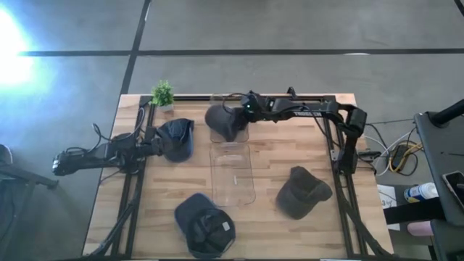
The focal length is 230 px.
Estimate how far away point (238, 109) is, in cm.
93.7
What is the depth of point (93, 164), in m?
0.908
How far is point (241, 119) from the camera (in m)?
0.943
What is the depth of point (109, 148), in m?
0.832
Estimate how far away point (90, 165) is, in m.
0.905
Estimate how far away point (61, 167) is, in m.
0.862
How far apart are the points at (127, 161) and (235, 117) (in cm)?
46.2
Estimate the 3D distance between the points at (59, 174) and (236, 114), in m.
0.729
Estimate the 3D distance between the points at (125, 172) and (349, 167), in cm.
90.2
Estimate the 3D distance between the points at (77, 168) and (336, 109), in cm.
98.5
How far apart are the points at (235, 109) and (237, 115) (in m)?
0.025
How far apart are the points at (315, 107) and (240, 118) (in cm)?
30.7
